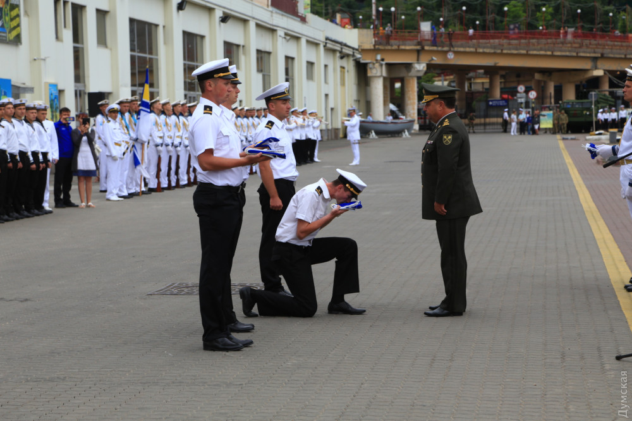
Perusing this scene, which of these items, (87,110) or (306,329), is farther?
(87,110)

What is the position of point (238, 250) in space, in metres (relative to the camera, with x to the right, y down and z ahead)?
(-1.03, 0.53, 11.47)

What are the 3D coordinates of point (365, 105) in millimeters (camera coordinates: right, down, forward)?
(4121, -8741, 71875)

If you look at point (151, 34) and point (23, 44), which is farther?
point (151, 34)

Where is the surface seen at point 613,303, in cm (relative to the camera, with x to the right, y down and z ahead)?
(263, 82, 765)

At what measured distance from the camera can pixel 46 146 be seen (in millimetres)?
16391

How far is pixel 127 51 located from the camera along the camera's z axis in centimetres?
2970

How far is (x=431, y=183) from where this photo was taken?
749cm

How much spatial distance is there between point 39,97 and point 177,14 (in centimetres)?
998

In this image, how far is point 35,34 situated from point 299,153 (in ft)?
33.3

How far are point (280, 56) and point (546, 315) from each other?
40746 mm

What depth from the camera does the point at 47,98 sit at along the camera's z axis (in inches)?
987

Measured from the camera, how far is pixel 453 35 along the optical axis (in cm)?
7188

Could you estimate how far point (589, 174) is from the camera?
77.2ft

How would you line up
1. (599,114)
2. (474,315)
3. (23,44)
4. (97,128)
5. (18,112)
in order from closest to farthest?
(474,315) → (18,112) → (97,128) → (23,44) → (599,114)

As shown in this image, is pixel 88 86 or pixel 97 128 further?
pixel 88 86

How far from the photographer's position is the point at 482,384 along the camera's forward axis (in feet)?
17.4

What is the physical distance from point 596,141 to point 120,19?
26.9 metres

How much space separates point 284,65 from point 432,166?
1645 inches

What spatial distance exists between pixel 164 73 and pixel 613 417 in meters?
30.1

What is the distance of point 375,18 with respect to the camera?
254 feet

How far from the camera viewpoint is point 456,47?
228ft

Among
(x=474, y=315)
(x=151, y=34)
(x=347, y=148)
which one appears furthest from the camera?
(x=347, y=148)
